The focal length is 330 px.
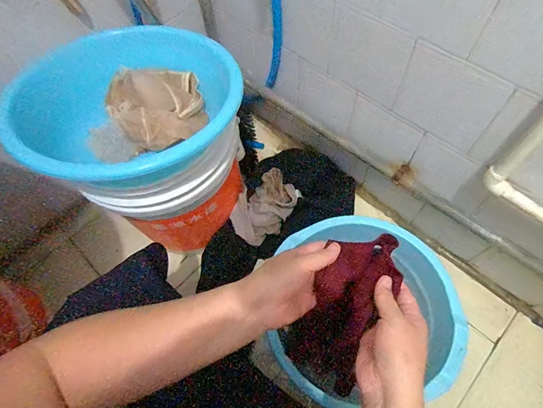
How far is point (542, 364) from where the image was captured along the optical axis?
26.50 inches

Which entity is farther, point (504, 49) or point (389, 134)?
point (389, 134)

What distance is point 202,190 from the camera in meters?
0.56

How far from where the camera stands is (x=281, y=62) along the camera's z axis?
724 millimetres

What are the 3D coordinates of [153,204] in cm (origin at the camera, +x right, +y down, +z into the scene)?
(-18.8, 0.1, 53.4)

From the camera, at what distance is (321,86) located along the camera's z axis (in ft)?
2.31

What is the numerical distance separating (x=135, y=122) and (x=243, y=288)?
374 mm

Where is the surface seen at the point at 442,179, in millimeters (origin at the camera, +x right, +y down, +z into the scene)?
(324, -46, 625)

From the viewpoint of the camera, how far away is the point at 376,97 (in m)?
0.63

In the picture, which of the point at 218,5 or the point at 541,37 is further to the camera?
the point at 218,5

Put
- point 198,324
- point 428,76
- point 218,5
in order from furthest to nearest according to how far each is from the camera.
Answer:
point 218,5 → point 428,76 → point 198,324

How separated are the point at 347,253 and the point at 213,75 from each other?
1.296 ft

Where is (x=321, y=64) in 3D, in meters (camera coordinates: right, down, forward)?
(0.102, -0.281, 0.670)

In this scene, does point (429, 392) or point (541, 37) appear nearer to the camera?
point (541, 37)

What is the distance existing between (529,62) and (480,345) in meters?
0.57

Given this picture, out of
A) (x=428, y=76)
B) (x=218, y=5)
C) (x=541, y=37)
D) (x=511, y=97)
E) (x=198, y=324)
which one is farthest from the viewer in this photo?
(x=218, y=5)

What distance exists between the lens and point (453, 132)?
55.2 centimetres

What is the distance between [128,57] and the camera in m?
0.61

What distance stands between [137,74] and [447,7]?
0.50 metres

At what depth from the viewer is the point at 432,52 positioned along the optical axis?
0.49 metres

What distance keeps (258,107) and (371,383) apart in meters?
0.77

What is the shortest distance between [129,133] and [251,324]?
396 millimetres

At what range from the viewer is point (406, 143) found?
641 mm
